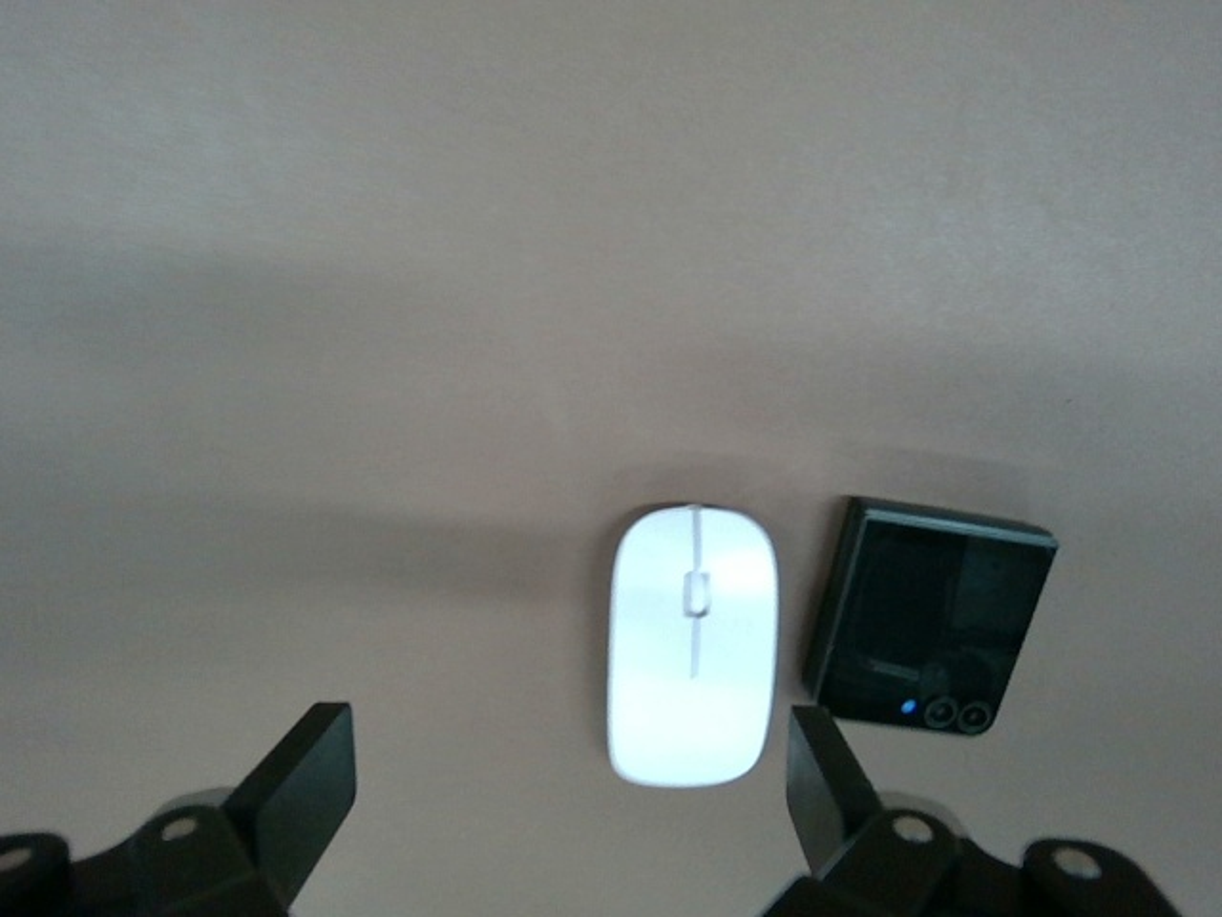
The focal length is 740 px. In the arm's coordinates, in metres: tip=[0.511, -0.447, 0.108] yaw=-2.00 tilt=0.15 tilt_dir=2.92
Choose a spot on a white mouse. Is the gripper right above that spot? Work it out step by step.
White mouse: at (694, 581)
Going straight down, the gripper lands at: (578, 568)
Gap right in the picture: about 0.039 m
Gap up in the picture: about 0.001 m
Picture right, in the arm's axes = (cos(yaw), sin(yaw)) = (cos(-2.00), sin(-2.00)) = (-0.416, -0.909)
Picture up, in the arm's axes = (-sin(yaw), cos(yaw)) = (0.909, -0.416)
Move = gap right * picture right + gap up * picture up = 0.039 * (-0.416, -0.909) + 0.001 * (0.909, -0.416) = (-0.015, -0.036) m
Target = tip + move = (0.511, -0.447) + (-0.015, -0.036) = (0.496, -0.483) m
Distance to move = sqrt((-0.015)^2 + (-0.036)^2) = 0.039 m
Lined up (within 0.02 m)? 0.039 >= 0.02, so no
